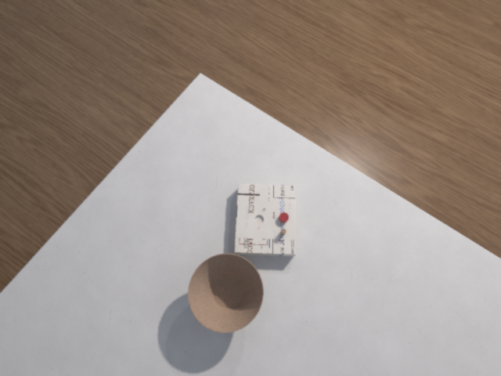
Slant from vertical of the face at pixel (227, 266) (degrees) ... 31°
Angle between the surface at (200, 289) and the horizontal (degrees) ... 59°
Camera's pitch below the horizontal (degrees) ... 72°
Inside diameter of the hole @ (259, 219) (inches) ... 0.6 inches
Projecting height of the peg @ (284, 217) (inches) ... 0.3 inches
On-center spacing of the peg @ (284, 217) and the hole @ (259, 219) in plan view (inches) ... 1.6 inches
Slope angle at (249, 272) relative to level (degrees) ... 60°
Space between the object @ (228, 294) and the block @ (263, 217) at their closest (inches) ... 0.8 inches
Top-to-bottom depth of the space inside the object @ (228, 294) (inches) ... 2.0 inches
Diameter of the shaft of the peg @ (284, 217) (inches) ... 0.6 inches
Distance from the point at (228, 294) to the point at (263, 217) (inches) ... 5.4 inches
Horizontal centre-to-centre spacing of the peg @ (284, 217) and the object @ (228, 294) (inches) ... 5.9 inches
